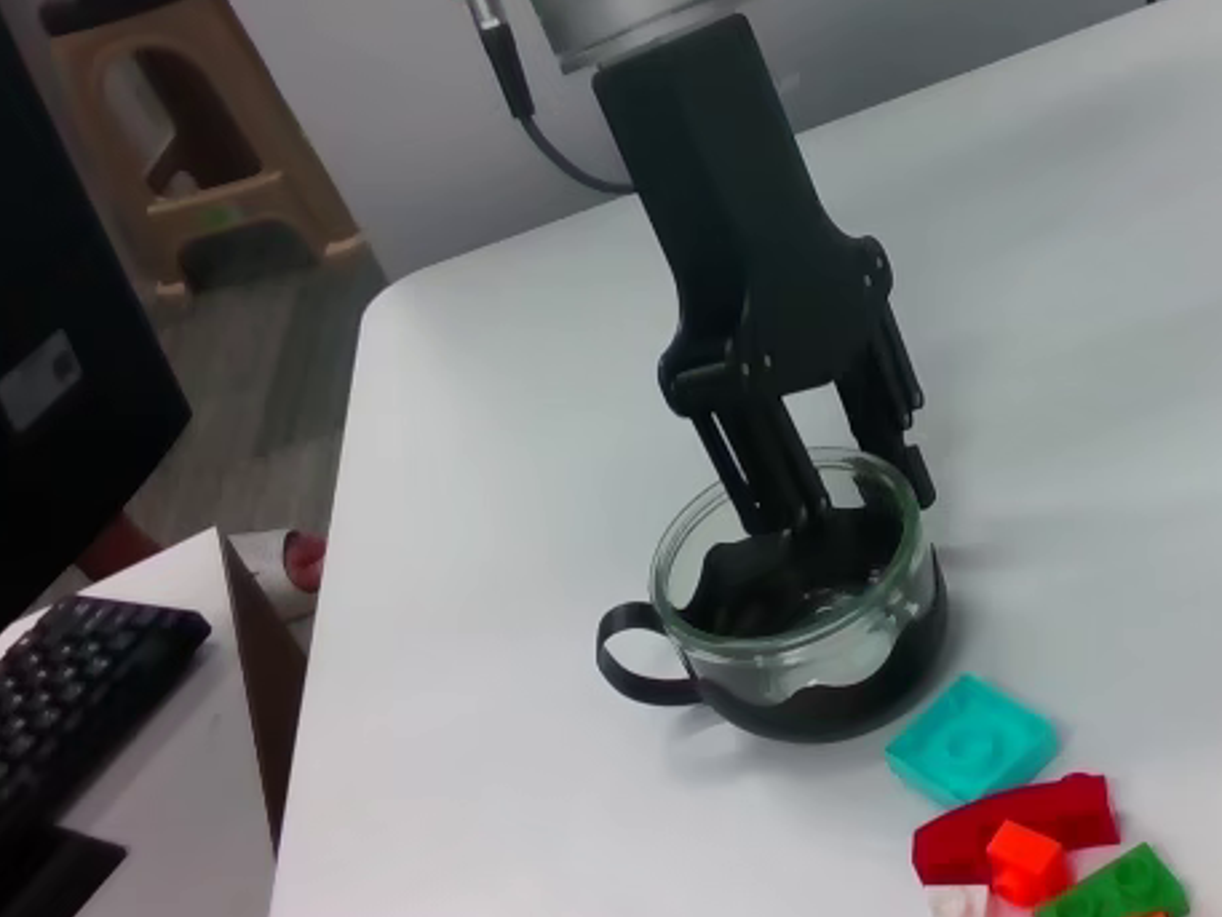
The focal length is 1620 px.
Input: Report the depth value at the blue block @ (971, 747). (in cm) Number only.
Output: 40.3
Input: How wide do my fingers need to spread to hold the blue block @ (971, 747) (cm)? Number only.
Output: 3.3
